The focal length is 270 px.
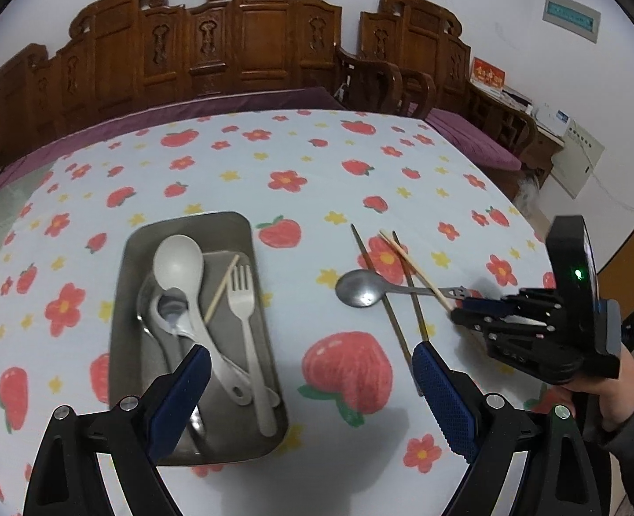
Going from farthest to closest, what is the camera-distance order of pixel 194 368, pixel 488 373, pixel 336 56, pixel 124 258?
pixel 336 56
pixel 488 373
pixel 124 258
pixel 194 368

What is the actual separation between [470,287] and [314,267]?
19.1cm

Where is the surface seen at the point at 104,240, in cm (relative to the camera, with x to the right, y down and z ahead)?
(-27.4, -2.6, 27.1)

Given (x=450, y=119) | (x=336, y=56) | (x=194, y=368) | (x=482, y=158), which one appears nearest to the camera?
(x=194, y=368)

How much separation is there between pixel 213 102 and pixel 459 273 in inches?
41.47

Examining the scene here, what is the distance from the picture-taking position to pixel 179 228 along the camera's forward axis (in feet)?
0.79

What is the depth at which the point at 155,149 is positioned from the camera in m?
0.42

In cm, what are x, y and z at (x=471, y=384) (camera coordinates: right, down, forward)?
(5.5, 4.4, 7.7)

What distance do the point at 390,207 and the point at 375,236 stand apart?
69 millimetres

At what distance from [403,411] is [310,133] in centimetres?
49.3

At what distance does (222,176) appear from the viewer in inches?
14.70

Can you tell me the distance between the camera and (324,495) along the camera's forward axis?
14.3 cm

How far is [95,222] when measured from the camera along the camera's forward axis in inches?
11.40

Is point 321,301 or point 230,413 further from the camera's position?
point 321,301

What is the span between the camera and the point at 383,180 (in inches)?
16.20

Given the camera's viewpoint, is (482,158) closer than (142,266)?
No

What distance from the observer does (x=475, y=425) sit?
0.06 meters

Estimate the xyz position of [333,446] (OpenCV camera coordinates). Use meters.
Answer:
(0.014, 0.143, 0.171)

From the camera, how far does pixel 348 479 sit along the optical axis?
0.502 feet

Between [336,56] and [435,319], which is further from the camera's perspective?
[336,56]

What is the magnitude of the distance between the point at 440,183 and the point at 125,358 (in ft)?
1.68

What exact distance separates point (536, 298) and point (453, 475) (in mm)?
184

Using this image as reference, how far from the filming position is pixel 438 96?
120.9 cm
